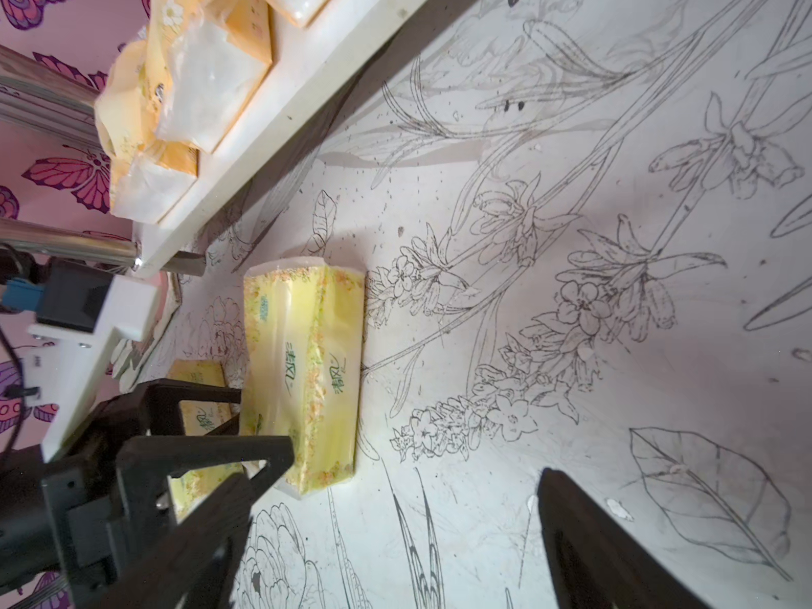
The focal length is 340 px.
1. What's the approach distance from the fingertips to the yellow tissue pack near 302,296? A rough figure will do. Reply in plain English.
Ignoring sideways offset, the yellow tissue pack near 302,296 is ahead of the fingertips along the gripper's axis by 13 centimetres.
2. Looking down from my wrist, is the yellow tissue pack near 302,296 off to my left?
yep
